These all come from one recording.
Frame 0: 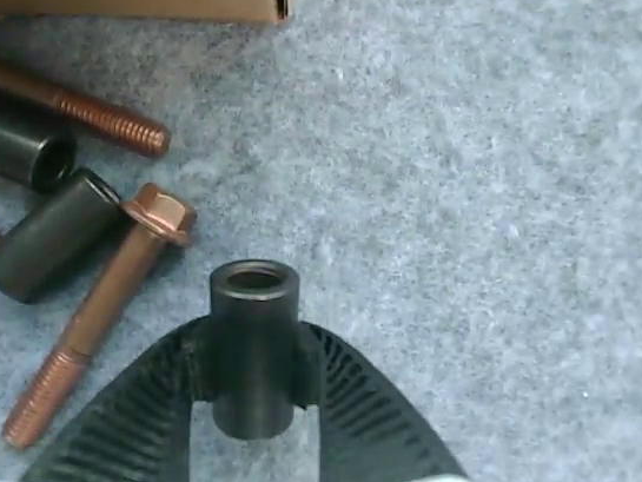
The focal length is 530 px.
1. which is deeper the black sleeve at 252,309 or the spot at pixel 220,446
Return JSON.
{"answer": "spot at pixel 220,446"}
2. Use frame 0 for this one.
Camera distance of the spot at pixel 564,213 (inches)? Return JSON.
{"answer_in": 5.6}
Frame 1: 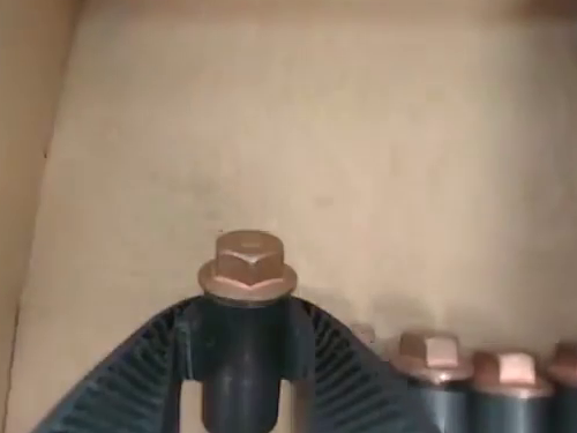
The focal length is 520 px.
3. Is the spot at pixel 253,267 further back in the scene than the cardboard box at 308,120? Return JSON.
{"answer": false}
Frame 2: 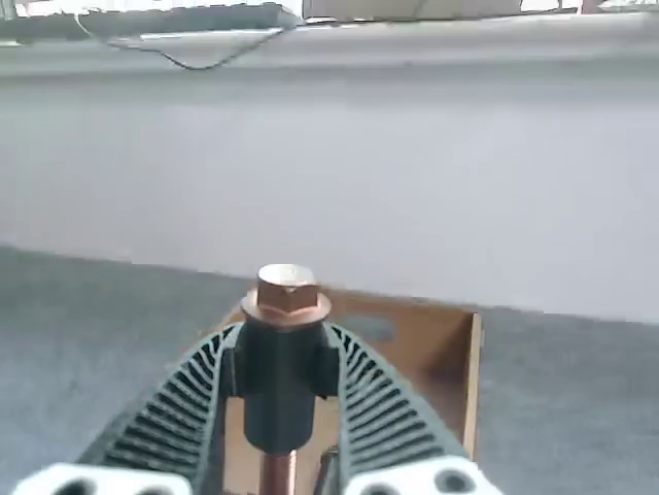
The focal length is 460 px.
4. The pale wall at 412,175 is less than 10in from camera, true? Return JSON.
{"answer": false}
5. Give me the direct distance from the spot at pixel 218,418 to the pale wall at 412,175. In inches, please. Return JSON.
{"answer_in": 15.0}
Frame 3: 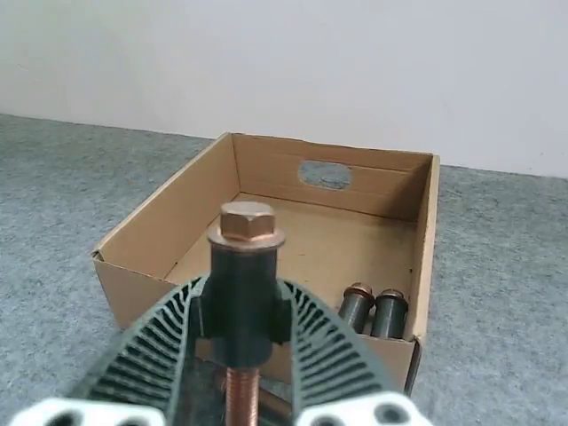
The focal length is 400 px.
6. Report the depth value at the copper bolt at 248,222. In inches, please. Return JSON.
{"answer_in": 4.1}
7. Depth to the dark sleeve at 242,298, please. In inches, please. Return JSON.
{"answer_in": 4.2}
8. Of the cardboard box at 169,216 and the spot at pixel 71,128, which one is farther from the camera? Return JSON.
{"answer": "spot at pixel 71,128"}
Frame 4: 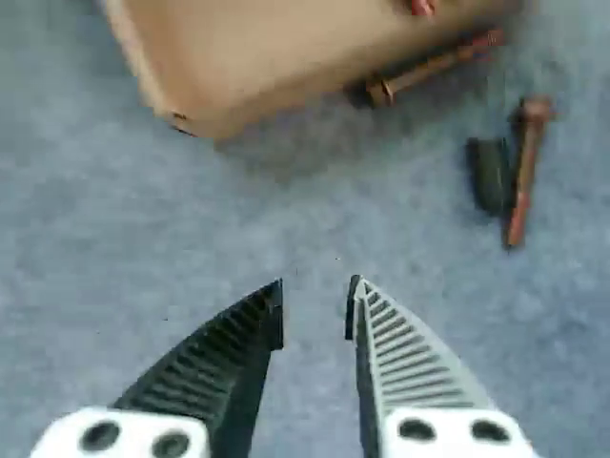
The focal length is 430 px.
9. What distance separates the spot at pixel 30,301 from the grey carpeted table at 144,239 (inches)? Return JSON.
{"answer_in": 3.0}
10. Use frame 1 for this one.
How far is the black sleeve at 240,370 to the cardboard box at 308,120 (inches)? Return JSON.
{"answer_in": 3.3}
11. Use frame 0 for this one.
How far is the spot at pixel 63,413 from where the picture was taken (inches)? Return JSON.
{"answer_in": 5.5}
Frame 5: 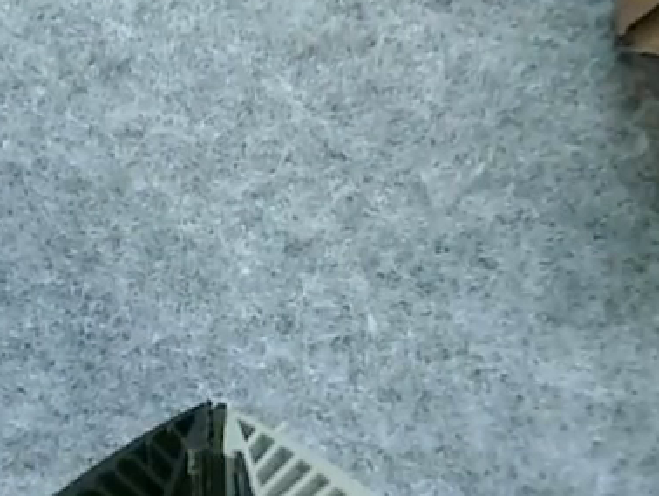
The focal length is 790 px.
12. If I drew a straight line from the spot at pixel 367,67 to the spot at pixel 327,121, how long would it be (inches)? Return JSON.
{"answer_in": 0.5}
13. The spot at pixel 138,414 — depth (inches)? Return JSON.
{"answer_in": 5.1}
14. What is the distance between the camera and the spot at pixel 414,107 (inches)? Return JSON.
{"answer_in": 5.5}
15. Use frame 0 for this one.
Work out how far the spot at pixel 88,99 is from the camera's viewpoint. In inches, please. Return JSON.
{"answer_in": 5.6}
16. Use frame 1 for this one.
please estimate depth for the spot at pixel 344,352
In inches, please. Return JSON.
{"answer_in": 4.1}
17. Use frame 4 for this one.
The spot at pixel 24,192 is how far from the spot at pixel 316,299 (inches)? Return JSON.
{"answer_in": 6.8}
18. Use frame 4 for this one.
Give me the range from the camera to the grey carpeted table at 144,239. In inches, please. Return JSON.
{"answer_in": 9.2}
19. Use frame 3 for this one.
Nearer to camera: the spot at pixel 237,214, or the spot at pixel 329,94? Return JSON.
{"answer": "spot at pixel 237,214"}
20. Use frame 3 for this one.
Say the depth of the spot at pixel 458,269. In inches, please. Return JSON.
{"answer_in": 11.9}
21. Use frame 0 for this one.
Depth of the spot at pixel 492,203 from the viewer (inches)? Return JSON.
{"answer_in": 5.6}
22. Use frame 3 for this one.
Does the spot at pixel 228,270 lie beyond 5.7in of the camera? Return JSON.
{"answer": false}
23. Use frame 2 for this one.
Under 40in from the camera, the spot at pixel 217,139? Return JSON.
{"answer": true}
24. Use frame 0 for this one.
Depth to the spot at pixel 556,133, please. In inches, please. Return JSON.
{"answer_in": 5.6}
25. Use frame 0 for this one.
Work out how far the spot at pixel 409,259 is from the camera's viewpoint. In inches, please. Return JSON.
{"answer_in": 5.6}
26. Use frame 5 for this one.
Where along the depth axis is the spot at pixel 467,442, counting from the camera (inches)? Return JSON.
{"answer_in": 5.3}
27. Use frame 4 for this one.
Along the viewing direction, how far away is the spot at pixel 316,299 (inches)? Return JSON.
{"answer_in": 9.0}
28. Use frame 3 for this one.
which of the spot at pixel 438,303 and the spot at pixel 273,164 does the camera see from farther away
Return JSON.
{"answer": "spot at pixel 273,164"}
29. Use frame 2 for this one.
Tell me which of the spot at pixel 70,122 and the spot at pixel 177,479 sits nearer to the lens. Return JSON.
{"answer": "spot at pixel 177,479"}
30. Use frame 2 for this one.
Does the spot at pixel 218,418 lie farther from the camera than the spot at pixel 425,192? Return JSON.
{"answer": false}
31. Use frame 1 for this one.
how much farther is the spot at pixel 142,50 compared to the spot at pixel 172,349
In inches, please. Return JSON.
{"answer_in": 2.9}
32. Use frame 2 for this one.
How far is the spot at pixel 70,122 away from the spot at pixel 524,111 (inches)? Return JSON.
{"answer_in": 19.8}
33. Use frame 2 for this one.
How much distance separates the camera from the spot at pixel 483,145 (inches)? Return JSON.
{"answer_in": 16.5}
